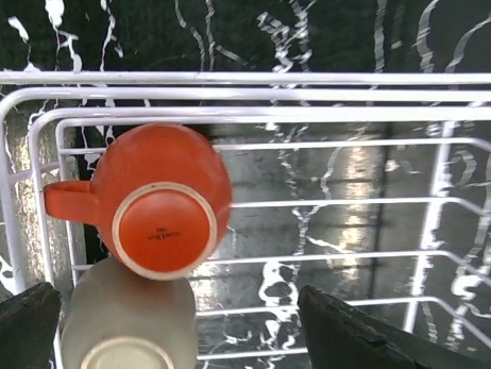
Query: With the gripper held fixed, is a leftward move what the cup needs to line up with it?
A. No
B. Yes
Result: A
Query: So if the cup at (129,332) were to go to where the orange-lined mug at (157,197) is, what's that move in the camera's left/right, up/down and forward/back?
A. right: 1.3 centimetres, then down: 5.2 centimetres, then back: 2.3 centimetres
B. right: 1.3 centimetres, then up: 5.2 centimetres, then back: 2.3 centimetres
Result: B
